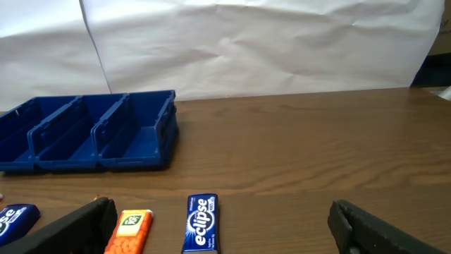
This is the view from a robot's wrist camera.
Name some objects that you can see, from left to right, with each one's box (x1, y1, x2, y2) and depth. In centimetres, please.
1. blue plastic bin: [0, 96, 75, 171], 41.7 cm
2. blue eclipse mint tin: [0, 204, 40, 246], 27.9 cm
3. blue plastic bin: [27, 94, 125, 171], 40.8 cm
4. blue plastic bin: [93, 90, 178, 169], 49.4 cm
5. orange tic tac box: [104, 210, 153, 254], 25.8 cm
6. blue eclipse mint tin: [182, 193, 220, 254], 25.3 cm

